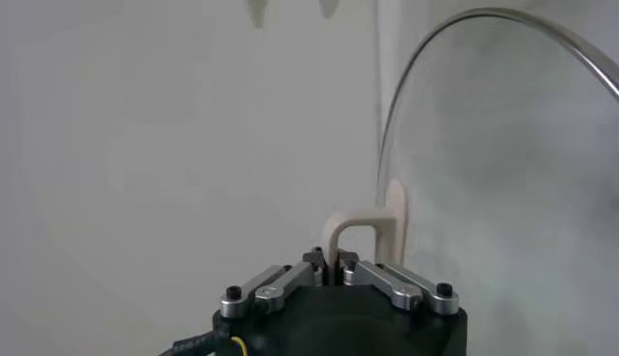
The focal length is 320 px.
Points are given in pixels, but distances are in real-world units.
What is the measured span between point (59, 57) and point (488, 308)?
0.70 m

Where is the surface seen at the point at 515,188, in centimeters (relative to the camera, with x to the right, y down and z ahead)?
(15.6, 0.5, 24.1)

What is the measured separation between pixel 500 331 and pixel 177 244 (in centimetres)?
51.1

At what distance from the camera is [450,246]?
1.155 ft

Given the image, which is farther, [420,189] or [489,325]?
[420,189]

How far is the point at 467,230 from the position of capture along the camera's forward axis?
313 mm

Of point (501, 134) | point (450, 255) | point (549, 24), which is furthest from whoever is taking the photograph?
point (450, 255)

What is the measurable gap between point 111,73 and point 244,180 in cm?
28.2

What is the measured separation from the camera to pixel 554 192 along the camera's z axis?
0.677 ft

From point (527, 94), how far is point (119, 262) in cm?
64.9

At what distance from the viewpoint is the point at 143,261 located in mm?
577

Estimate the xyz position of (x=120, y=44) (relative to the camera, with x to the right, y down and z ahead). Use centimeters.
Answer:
(-31.8, -22.4, 52.0)

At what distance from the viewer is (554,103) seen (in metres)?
0.20

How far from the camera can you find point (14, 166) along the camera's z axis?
53.6 centimetres

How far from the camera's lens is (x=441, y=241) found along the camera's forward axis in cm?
37.0

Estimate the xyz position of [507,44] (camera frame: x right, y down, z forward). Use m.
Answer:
(0.148, -0.104, 0.239)

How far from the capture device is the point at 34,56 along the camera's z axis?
1.681 feet

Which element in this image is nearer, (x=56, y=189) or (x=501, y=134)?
(x=501, y=134)

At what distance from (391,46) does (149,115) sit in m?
0.41

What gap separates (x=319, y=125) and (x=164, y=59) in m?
0.28

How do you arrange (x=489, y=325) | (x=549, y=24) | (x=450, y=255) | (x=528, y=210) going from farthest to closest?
1. (x=450, y=255)
2. (x=489, y=325)
3. (x=528, y=210)
4. (x=549, y=24)

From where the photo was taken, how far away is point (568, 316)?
20.3 centimetres

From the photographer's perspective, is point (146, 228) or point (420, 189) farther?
point (146, 228)
